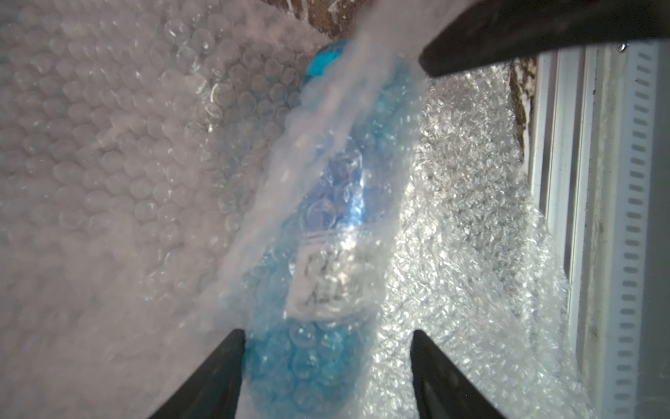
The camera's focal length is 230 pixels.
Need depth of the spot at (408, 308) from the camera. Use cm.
15.2 cm from the camera.

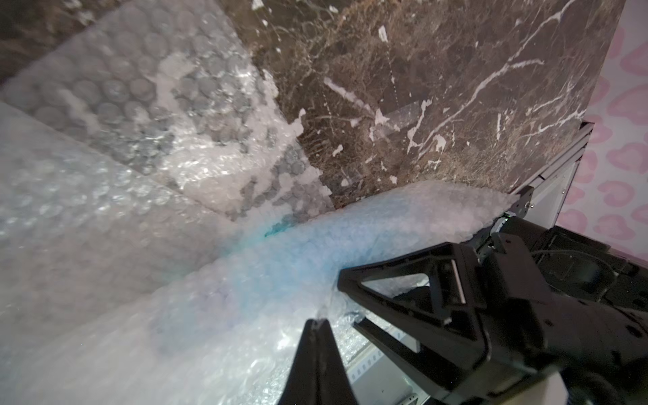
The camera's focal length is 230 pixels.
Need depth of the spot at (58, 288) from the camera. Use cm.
13.0 cm from the camera.

